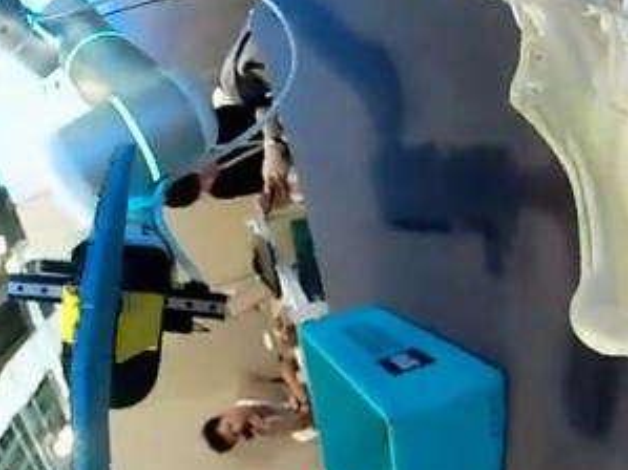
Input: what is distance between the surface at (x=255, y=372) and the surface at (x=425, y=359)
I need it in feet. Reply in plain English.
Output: The surface at (x=425, y=359) lies at a distance from the surface at (x=255, y=372) of about 7.0 feet.
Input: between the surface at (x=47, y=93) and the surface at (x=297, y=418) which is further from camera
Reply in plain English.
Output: Of the surface at (x=47, y=93) and the surface at (x=297, y=418), the one farther from the camera is the surface at (x=297, y=418).
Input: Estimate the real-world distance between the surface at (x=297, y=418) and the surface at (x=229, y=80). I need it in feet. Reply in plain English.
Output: The 3D distance between the surface at (x=297, y=418) and the surface at (x=229, y=80) comes to 5.7 feet.
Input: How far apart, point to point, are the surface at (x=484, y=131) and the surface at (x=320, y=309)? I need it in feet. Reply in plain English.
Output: The surface at (x=484, y=131) and the surface at (x=320, y=309) are 4.6 feet apart.
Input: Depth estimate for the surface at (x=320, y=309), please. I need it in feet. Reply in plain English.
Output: Looking through the camera, the surface at (x=320, y=309) is about 5.6 feet away.
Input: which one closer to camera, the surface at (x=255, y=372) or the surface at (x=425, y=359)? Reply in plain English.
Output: In this photo, of the surface at (x=255, y=372) and the surface at (x=425, y=359), the one closer to the camera is the surface at (x=425, y=359).
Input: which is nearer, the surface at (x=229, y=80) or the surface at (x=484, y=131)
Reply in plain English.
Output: Comparing the surface at (x=229, y=80) and the surface at (x=484, y=131), the smaller distance from the camera belongs to the surface at (x=484, y=131).
